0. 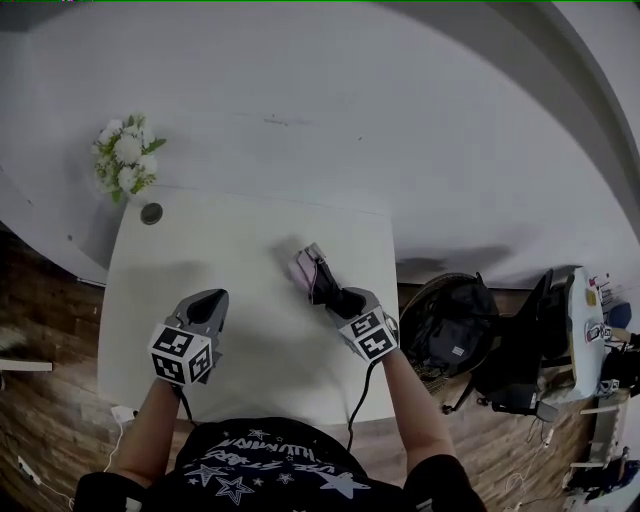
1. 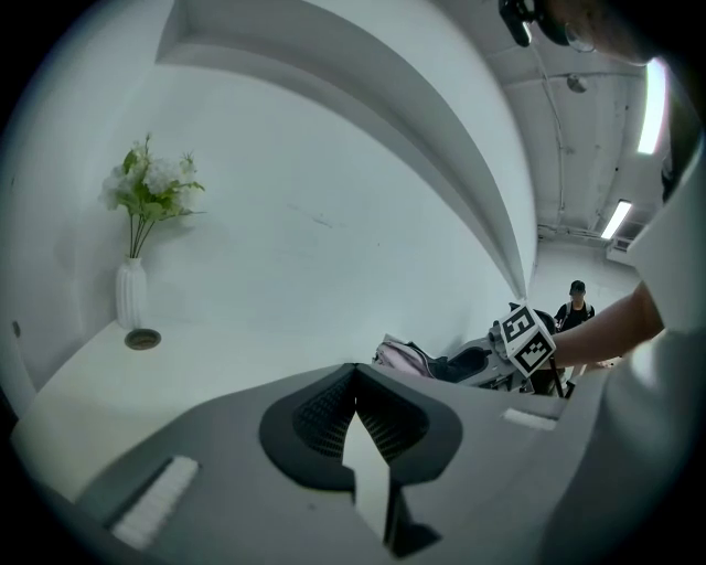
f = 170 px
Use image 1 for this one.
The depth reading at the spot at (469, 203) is 67.0 cm.
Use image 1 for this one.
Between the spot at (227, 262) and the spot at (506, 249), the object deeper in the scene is the spot at (506, 249).
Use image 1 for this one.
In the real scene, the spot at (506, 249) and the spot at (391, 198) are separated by 127.0 cm, point to point.
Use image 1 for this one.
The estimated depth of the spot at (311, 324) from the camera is 41.3 cm.
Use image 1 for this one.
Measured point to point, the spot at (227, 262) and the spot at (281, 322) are 18.0 cm apart.
